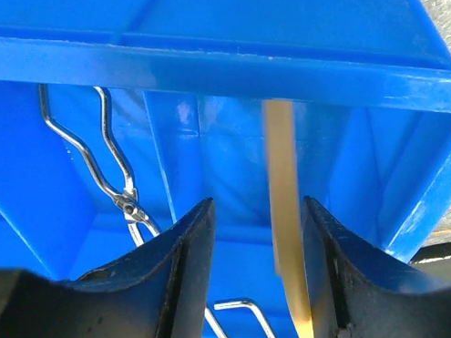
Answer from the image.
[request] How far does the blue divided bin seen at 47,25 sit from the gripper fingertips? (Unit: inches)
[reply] Around 3.8 inches to the blue divided bin seen at 47,25.
